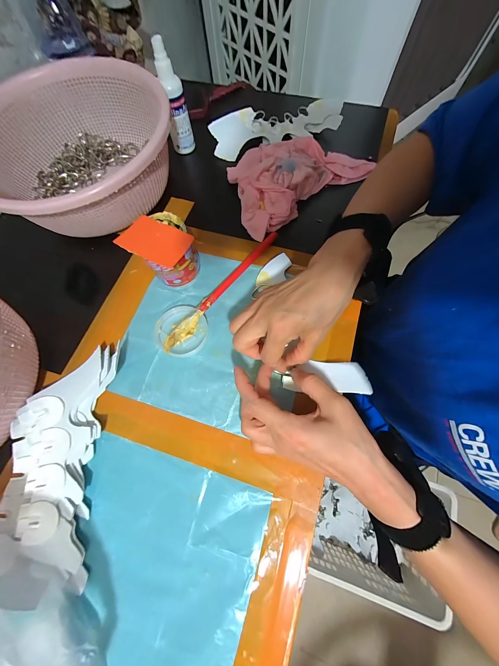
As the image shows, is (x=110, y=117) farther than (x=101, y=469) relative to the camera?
Yes

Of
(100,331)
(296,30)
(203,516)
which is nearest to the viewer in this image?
(203,516)

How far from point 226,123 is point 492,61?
1.23 metres

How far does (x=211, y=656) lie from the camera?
0.21 metres

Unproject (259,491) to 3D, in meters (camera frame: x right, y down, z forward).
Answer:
(0.011, 0.170, 0.250)

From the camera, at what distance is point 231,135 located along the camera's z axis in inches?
16.23

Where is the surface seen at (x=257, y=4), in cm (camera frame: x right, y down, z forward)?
(1.7, -72.7, 51.9)

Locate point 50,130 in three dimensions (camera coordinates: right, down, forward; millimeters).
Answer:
(-339, -343, 398)

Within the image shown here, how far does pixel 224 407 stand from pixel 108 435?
139mm

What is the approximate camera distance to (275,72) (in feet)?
1.95

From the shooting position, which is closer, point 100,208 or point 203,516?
point 203,516

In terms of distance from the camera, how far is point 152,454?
0.27 m

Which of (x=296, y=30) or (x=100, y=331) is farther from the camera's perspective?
(x=296, y=30)

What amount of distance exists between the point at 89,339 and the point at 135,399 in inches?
4.15

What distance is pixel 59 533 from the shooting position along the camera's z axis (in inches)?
9.32

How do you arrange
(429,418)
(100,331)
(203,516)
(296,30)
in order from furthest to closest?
(296,30)
(100,331)
(203,516)
(429,418)

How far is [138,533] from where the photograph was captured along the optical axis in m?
0.24

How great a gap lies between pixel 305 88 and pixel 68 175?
2.069 ft

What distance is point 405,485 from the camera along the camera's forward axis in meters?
0.20

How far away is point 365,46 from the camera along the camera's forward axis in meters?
0.52

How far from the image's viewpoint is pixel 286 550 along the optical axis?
0.767 ft

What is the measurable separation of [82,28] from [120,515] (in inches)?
28.12

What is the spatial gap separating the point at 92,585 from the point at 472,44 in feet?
4.36
